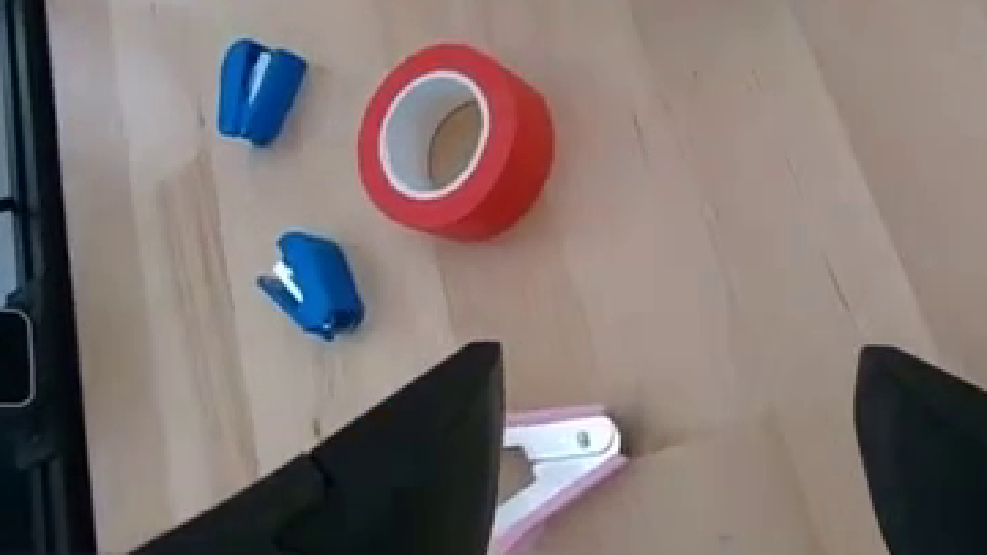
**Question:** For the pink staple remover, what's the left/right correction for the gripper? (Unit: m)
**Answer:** 0.022 m left or so.

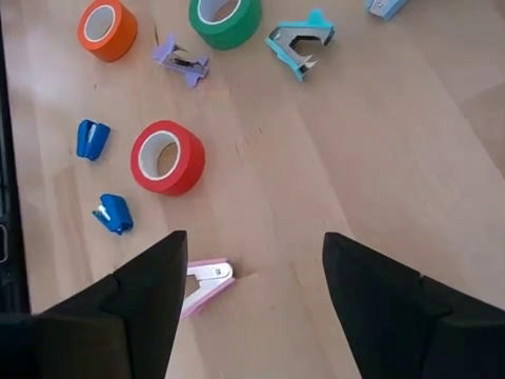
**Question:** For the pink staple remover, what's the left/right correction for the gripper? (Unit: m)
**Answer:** 0.022 m left or so.

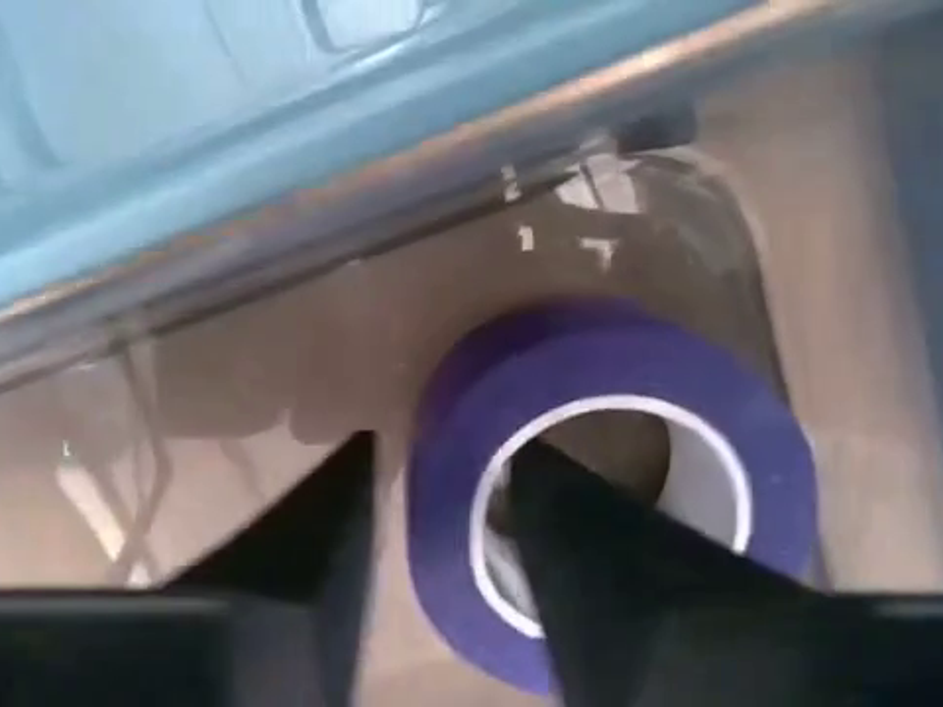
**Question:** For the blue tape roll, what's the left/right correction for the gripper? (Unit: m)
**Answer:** 0.016 m right or so.

